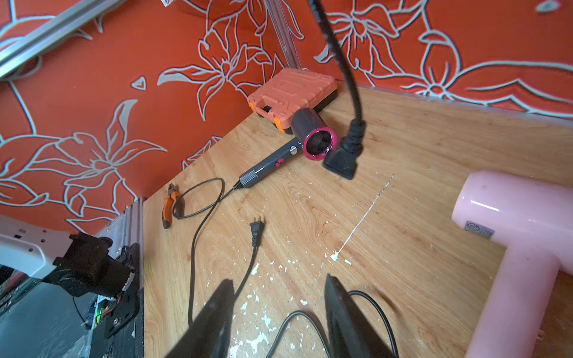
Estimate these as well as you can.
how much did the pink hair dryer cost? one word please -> unknown
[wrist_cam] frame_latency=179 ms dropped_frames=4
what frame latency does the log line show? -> the log line shows a frame latency of 179 ms.
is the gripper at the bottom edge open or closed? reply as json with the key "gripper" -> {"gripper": "open"}
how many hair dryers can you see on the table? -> two hair dryers
What is the remaining forward travel for the fingers to reach the pink hair dryer at [511, 223]? Roughly is fine. -> approximately 10 cm
For alignment with the grey hair dryer at [309, 133], what lateral step should the arm take? Roughly is fine. -> right 6 cm
